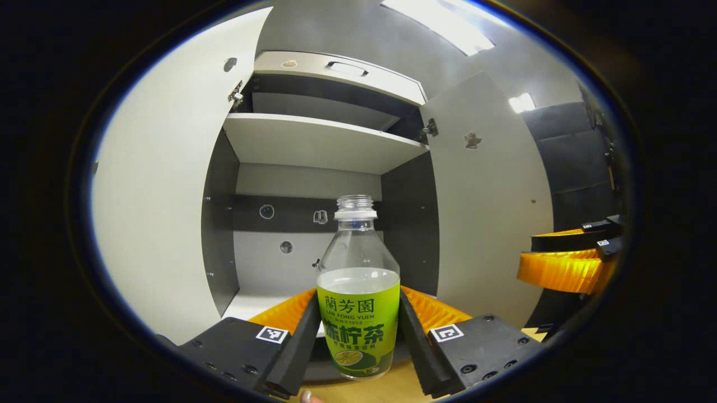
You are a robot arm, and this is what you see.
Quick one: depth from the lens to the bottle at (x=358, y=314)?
0.093 metres.
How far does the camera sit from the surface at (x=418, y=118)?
0.450 metres.
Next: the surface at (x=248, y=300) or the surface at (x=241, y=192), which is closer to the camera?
The surface at (x=248, y=300).
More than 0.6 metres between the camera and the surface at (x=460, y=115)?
No.
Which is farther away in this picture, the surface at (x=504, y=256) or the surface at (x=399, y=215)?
The surface at (x=399, y=215).
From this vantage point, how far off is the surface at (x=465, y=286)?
0.294 metres.
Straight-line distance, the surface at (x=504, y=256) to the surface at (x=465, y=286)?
0.119 metres.
